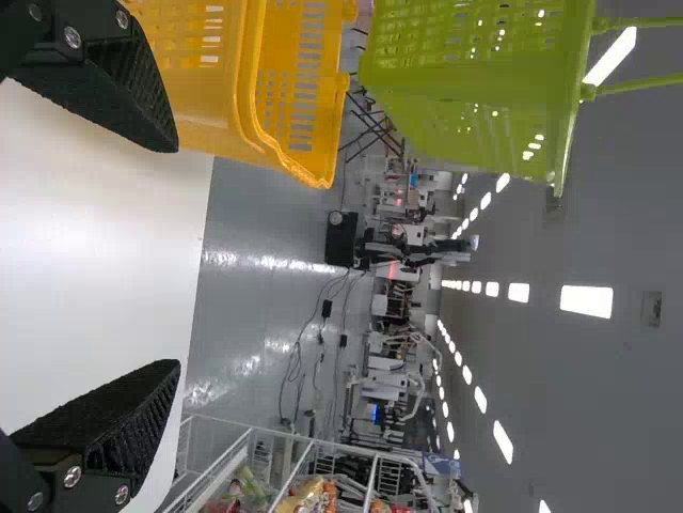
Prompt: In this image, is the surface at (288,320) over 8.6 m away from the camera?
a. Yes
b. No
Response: b

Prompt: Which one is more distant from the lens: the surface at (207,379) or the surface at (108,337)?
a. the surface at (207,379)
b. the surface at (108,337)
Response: a

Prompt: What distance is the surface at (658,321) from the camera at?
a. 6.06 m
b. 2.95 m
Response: b

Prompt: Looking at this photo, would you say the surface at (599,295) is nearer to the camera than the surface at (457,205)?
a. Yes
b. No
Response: a

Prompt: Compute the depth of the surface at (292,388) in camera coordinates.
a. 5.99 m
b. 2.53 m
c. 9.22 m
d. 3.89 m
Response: d

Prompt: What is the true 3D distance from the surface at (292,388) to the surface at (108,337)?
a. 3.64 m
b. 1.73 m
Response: a

